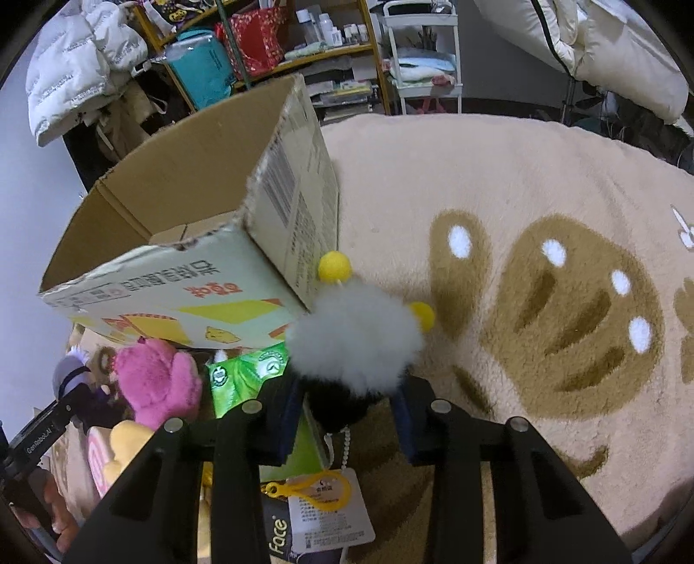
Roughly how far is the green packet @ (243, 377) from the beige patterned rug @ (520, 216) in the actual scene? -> 22.2 cm
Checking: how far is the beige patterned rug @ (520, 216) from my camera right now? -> 17.2 cm
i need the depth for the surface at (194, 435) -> 6.1 cm
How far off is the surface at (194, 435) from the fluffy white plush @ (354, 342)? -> 6.1 cm
